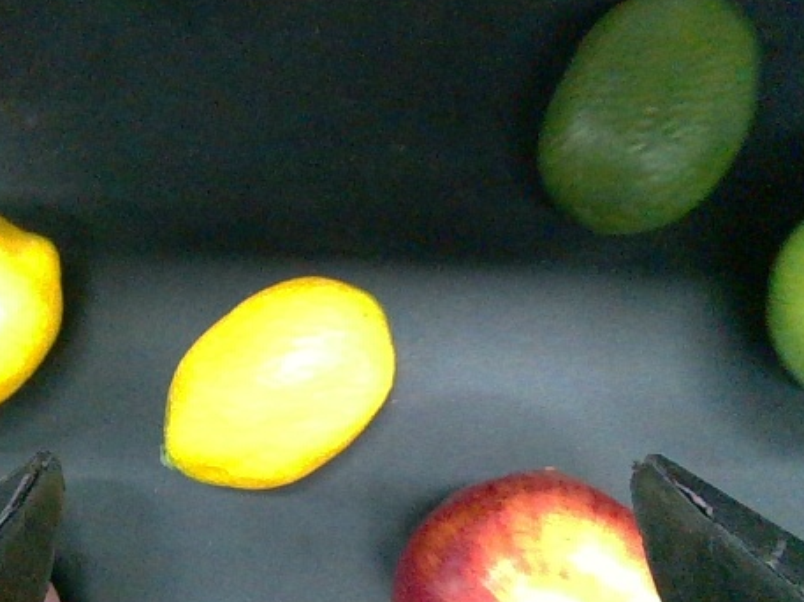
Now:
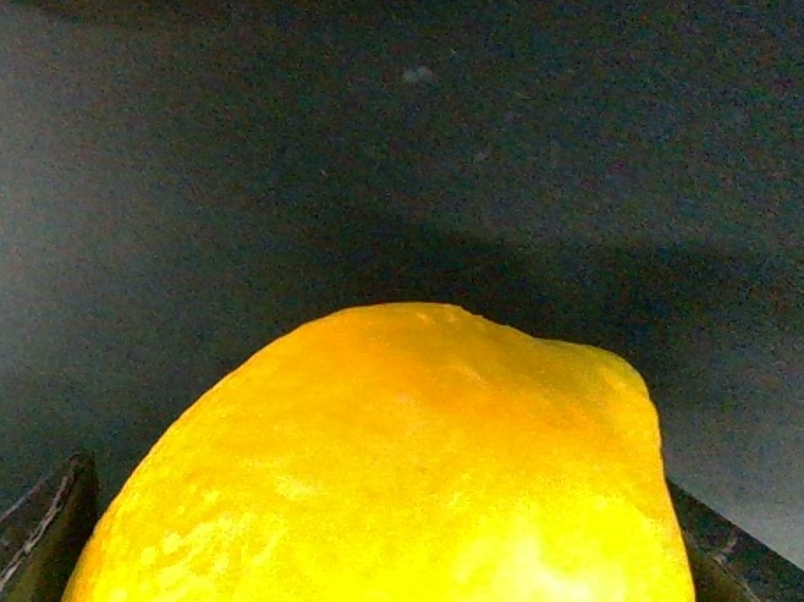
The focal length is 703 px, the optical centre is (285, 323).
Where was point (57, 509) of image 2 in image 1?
on the gripper
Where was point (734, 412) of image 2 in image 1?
[141, 267]
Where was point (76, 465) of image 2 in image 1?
on the gripper
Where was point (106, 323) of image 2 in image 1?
out of view
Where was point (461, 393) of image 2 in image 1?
out of view
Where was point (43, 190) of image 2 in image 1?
out of view
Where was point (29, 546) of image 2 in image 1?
on the gripper
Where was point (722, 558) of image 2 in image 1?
on the gripper
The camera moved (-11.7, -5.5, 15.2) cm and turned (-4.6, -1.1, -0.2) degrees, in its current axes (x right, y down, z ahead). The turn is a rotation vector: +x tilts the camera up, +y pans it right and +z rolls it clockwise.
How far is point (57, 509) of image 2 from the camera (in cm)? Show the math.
In image 1: it moves with the camera, so can't triangulate
Depth by eye ≈ 8.3 cm
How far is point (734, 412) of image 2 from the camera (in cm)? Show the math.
In image 1: (141, 267)
Lens distortion: small
Without the rotation = (141, 267) rotated by (4.6, 1.1, 0.2) degrees = (154, 210)
Disparity in x = 154 − 734 = -580 px
Pixels from centre = 154 − 285 = -131 px
Depth = (focal length × move right − pixels from centre × move ahead) / disparity = (703 × (-11.7) − (-131) × 15.2) / (-580) = (-8225.1 − (-1991.2)) / (-580) = -6233.9 / (-580) = 10.7 cm
